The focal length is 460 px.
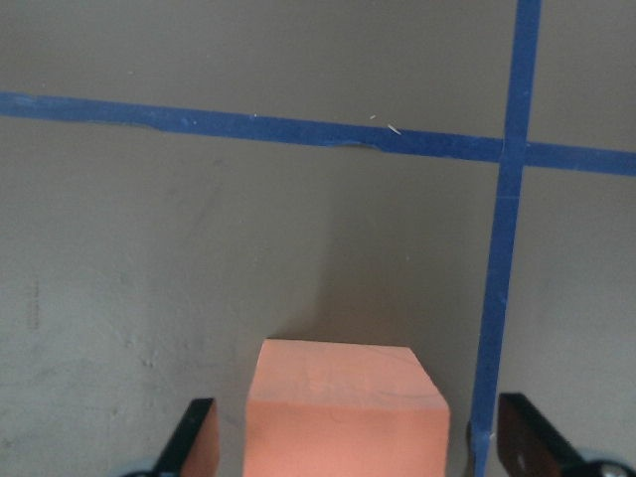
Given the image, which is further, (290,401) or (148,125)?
(148,125)

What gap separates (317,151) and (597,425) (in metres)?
0.17

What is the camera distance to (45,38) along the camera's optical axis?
18.2 cm

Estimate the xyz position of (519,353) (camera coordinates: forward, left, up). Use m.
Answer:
(0.197, -0.085, -0.048)

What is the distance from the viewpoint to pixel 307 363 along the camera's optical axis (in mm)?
169

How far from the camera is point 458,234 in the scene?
0.629 ft

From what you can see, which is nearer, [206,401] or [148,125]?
[206,401]

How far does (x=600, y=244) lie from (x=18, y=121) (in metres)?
0.24

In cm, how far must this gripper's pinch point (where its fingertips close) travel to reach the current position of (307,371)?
2.0

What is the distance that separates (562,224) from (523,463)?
0.343 feet

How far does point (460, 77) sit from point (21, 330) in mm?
210

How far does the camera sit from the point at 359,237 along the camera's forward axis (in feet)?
0.63

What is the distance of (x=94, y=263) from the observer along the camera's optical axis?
19.1cm

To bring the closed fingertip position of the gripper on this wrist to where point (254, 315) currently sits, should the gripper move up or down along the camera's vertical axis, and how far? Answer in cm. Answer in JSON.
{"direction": "up", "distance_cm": 2.6}

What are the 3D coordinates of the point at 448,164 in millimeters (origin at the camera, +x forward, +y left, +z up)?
(189, -53, 31)

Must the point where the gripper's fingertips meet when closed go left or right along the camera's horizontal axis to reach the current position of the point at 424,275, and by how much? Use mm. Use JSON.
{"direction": "right", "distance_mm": 32}

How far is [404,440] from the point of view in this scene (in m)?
0.14

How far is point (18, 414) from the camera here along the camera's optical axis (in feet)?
0.64

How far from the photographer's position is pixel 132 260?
191mm

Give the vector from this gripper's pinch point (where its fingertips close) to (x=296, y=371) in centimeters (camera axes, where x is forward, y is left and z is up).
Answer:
(0.0, 2.0, 1.2)

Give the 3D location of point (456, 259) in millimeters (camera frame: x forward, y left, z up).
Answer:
(193, -57, -8)

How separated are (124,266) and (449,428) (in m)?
0.15

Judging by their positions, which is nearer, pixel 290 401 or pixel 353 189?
pixel 290 401

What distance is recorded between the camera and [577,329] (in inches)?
7.72

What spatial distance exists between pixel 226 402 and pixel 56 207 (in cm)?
10.8
